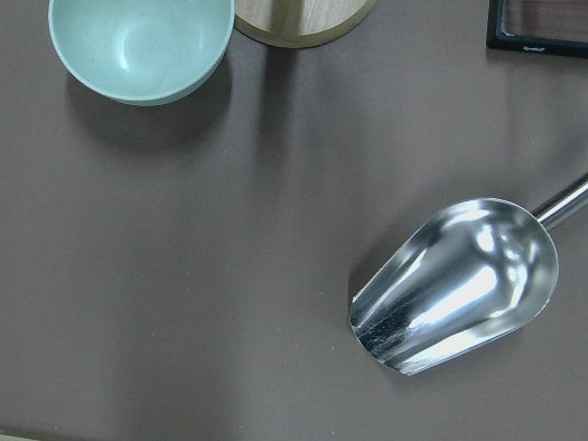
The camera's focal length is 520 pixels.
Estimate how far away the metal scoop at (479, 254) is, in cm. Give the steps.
Actual span ≈ 9.5 cm
Edge pixels: (457, 204), (512, 329)
Span in the image = √((512 − 457)² + (329 − 204)²) = 137 px
Depth = focal length × actual span ÷ span in the image = 520 × 9.5 ÷ 137 = 36.1 cm
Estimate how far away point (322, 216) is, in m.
0.41
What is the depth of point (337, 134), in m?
0.41
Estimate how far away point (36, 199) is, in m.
0.42
